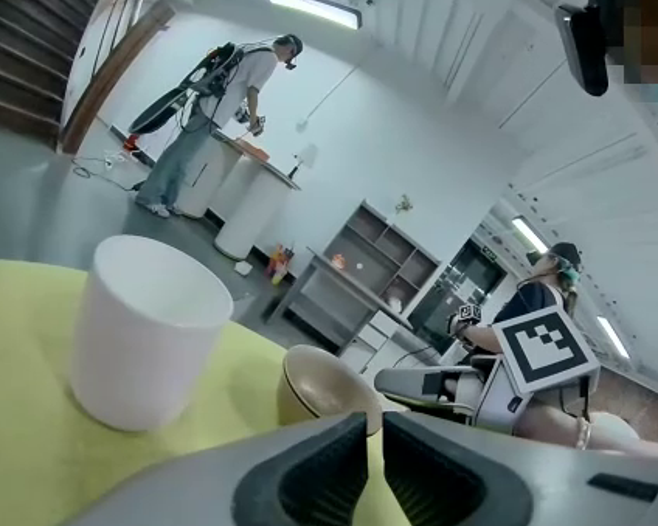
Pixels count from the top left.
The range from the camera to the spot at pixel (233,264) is 1.71 m.
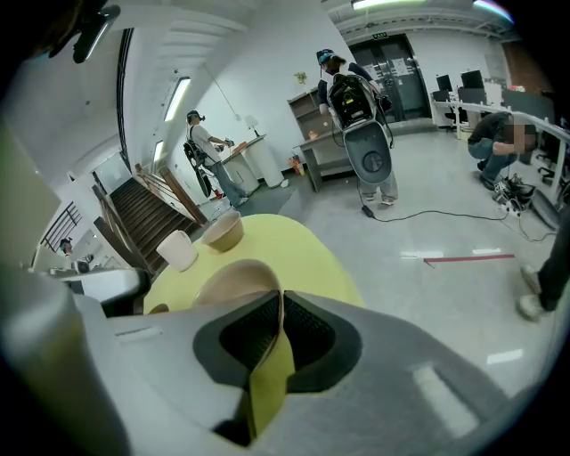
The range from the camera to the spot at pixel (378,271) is 0.73 m.
